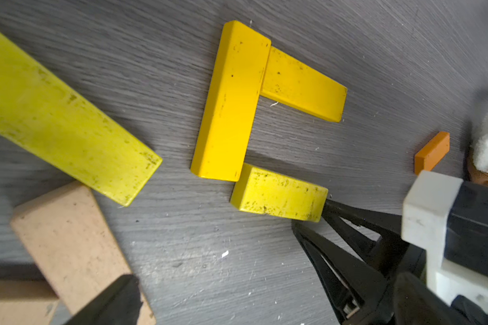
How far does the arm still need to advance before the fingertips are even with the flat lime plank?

3.8 cm

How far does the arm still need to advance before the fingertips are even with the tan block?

2.7 cm

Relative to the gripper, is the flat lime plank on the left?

yes

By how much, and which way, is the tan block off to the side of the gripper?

left: 8.7 cm

